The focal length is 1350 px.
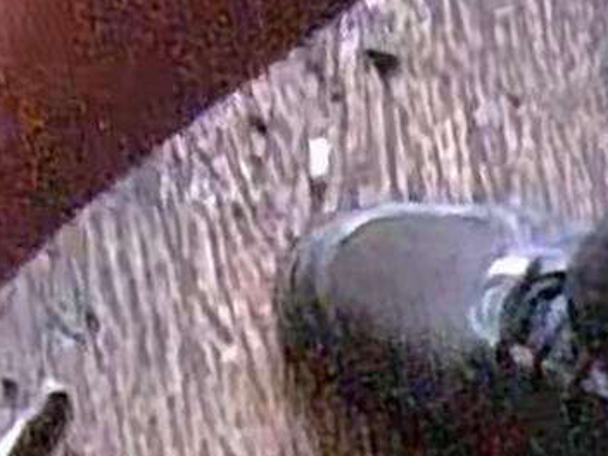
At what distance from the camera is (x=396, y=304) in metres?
0.54

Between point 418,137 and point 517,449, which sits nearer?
point 517,449

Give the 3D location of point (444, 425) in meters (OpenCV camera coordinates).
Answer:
(0.058, 0.081, 0.557)

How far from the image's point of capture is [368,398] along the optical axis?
1.843 feet

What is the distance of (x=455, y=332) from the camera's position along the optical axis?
0.54 meters

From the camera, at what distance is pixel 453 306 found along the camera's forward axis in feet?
1.78

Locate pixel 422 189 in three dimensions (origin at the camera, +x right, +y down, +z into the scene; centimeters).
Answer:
(5.5, -1.8, 63.7)

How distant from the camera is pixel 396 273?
1.786 ft

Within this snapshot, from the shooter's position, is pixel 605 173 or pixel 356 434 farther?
pixel 605 173

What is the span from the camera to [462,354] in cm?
54.1

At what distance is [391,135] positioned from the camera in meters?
0.64

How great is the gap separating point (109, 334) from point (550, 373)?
0.640 ft

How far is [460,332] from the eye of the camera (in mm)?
538

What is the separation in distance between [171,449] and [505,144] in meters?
0.21

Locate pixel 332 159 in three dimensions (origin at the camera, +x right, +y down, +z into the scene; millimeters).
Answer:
(13, -32, 635)

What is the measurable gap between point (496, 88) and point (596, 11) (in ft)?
0.22

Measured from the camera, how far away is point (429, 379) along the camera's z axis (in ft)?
1.80

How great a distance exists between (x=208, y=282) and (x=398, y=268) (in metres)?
0.11

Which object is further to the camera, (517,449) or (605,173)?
(605,173)

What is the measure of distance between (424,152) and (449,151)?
0.01 meters

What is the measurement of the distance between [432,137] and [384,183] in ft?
0.11
